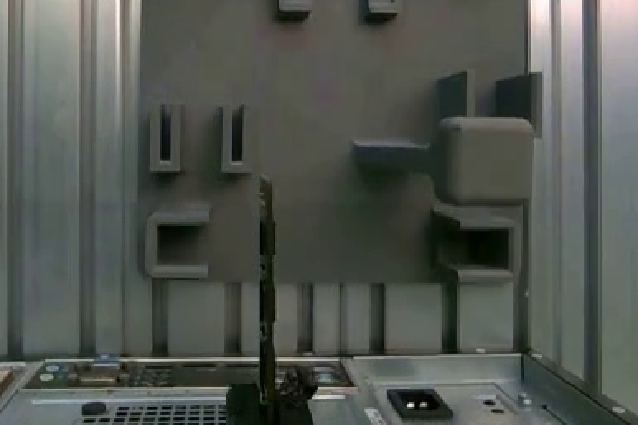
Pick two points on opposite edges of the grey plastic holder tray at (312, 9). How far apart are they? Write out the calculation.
True size ≈ 19.9 cm
Edges: (140, 79), (539, 83)
Size in the image = √((539 − 140)² + (83 − 79)²) = 399 px
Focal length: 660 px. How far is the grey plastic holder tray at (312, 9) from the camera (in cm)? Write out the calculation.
Depth = focal length × true size ÷ size in the image = 660 × 19.9 ÷ 399 = 32.9 cm
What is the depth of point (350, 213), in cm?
35.1
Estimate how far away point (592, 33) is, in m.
0.358
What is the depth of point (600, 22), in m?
0.358
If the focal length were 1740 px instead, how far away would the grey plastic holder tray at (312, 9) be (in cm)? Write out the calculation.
Depth = focal length × true size ÷ size in the image = 1740 × 19.9 ÷ 399 = 86.8 cm
